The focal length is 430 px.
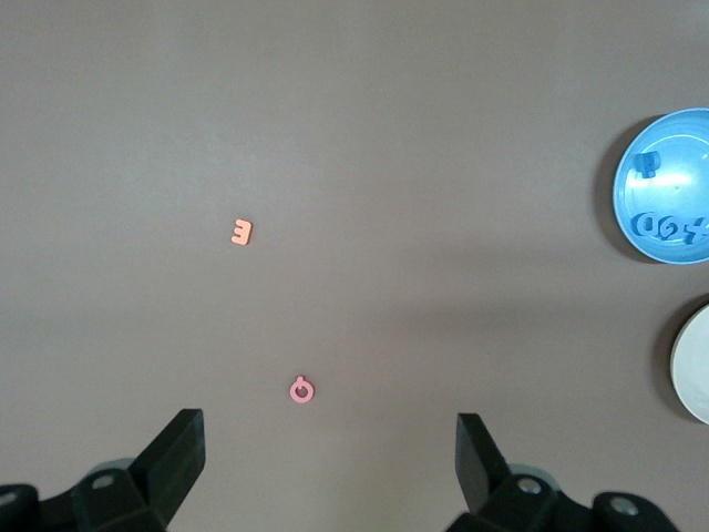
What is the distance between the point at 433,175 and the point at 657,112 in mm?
306

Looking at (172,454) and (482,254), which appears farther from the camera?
(482,254)

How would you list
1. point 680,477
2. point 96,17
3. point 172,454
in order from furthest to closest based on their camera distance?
point 680,477
point 96,17
point 172,454

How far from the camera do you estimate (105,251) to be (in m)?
0.586

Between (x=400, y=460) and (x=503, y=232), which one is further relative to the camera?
(x=400, y=460)

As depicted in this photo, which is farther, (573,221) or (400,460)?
(400,460)

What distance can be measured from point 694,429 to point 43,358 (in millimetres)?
949

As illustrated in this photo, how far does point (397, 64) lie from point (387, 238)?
0.225 metres

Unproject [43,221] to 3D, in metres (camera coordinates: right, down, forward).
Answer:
(-0.428, -0.068, 0.580)

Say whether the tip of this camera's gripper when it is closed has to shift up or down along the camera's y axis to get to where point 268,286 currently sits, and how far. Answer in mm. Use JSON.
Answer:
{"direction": "up", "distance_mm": 41}

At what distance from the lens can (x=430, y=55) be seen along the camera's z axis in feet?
1.807

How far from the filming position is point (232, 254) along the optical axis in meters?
0.587

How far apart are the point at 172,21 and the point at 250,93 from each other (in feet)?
0.434

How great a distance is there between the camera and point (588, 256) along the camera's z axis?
1.932 feet

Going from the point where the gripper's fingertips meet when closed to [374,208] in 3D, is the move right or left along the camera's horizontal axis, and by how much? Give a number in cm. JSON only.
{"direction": "right", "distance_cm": 3.3}

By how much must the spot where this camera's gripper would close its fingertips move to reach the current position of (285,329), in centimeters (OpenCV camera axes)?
(-9.2, 2.0, 43.8)

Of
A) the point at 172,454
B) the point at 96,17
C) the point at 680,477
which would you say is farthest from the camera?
the point at 680,477

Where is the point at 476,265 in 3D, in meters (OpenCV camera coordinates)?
(0.163, -0.007, 0.590)

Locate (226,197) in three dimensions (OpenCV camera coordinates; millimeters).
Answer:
(-177, -98, 576)

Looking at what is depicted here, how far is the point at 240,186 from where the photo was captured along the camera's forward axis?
574 millimetres

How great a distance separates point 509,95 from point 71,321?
674 mm

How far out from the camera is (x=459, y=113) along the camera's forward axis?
1.840 feet

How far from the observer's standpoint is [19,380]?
2.011ft

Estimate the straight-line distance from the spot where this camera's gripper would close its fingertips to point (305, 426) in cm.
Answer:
49.2

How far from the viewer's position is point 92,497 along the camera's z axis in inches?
3.94

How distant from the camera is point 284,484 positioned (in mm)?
638

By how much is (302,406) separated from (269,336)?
0.372 feet
